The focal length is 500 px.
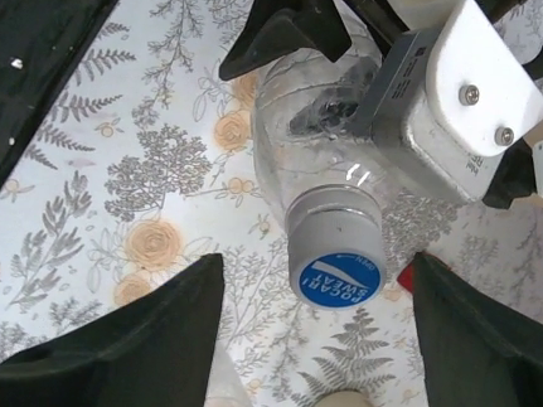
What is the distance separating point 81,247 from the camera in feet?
1.24

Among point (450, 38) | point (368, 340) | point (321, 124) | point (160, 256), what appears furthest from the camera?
point (368, 340)

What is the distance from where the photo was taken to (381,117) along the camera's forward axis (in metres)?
0.13

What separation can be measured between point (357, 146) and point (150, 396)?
0.10 metres

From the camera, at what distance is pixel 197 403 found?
11.9 cm

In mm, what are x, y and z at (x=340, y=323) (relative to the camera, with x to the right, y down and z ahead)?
(64, 109, 447)

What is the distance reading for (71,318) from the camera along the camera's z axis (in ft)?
1.27

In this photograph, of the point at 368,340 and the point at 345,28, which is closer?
the point at 345,28

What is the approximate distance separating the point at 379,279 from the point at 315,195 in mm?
32

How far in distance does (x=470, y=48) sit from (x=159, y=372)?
10.6cm

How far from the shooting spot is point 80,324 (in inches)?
15.28

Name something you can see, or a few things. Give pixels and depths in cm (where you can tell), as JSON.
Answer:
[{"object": "blue cap", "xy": [338, 275], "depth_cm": 14.3}, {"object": "clear bottle", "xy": [309, 132]}]

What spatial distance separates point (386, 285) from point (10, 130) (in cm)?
32.6

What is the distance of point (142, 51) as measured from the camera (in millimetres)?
364

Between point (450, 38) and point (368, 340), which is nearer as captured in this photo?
point (450, 38)

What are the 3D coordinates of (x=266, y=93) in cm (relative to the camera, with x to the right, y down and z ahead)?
(-0.2, -4.2, 19.0)

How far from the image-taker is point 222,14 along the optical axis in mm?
373

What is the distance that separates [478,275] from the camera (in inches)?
18.86
